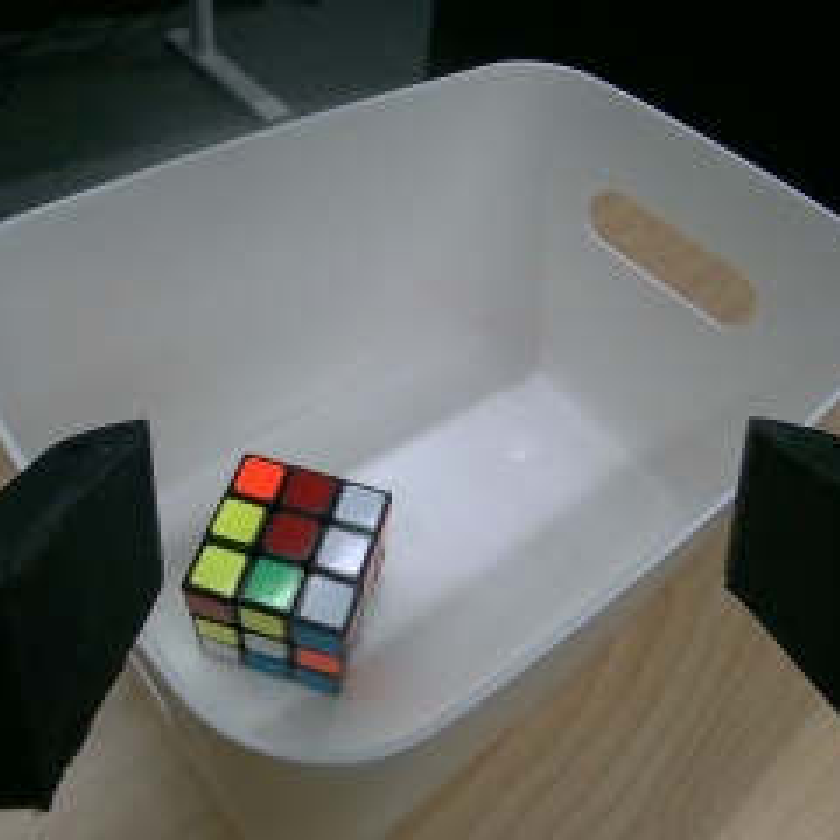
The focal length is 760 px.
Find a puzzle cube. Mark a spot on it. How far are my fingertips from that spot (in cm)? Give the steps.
Where the fingertips would meet: at (440, 464), depth ≈ 11.2 cm
Puzzle cube: at (285, 565), depth ≈ 24.8 cm
Ahead = object depth - fingertip depth = 24.8 - 11.2 = 13.6 cm
Right of the fingertips ≈ -3.8 cm
Down from the fingertips ≈ 4.1 cm
Distance = √(ahead² + right² + down²) = √(13.6² + (-3.8)² + 4.1²) = 14.7 cm
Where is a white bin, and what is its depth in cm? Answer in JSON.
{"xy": [341, 295], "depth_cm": 32.8}
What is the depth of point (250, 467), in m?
0.27
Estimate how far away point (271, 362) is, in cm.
32.3
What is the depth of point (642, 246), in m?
0.48
